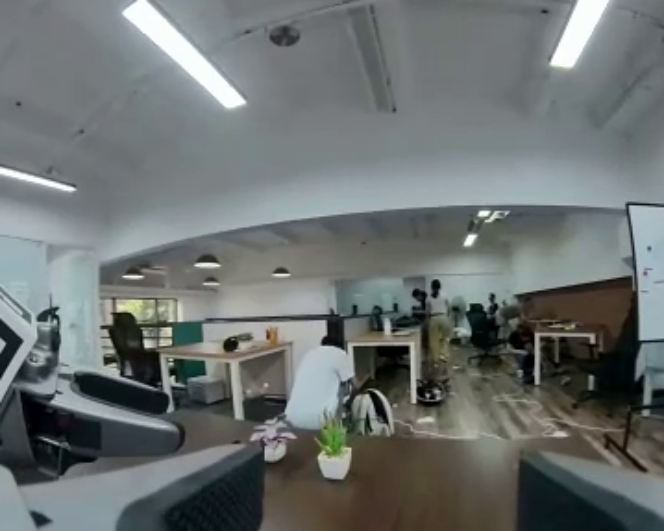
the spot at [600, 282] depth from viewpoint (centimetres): 284
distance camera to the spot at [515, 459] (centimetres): 38
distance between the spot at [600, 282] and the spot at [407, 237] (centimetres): 334
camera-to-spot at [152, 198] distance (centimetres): 417
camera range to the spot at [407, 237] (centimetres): 516
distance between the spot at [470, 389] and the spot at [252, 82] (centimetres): 428
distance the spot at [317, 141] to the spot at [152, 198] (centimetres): 277
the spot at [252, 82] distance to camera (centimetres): 285
